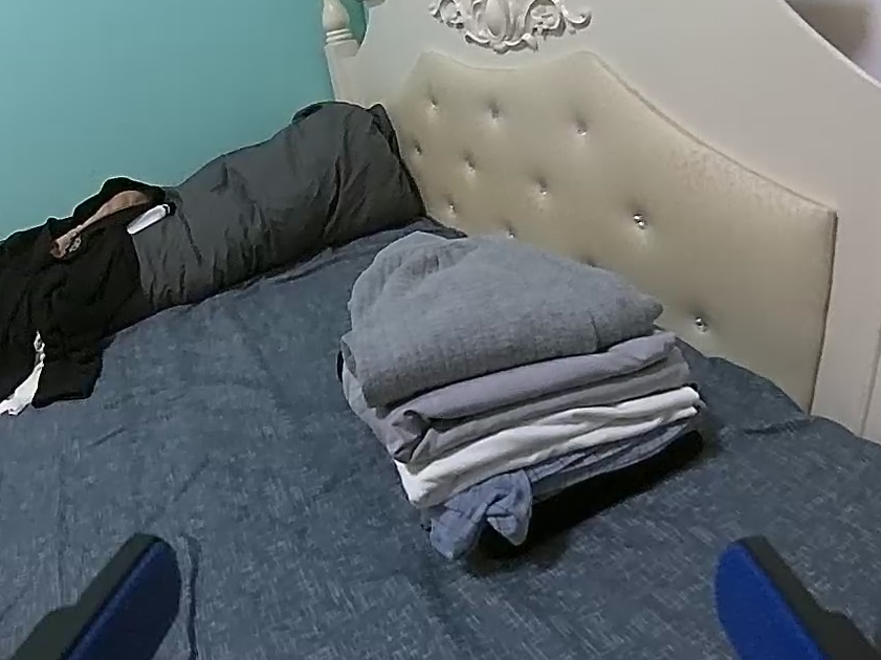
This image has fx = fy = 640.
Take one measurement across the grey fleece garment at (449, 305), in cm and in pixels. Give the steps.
Physical size ~ 22.1 cm
Edges: (348, 332), (596, 268)
Size in the image = sqrt((596 - 348)**2 + (332 - 268)**2) = 256 px
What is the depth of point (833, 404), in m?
0.572
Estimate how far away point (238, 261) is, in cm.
113.9
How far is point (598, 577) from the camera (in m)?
0.478
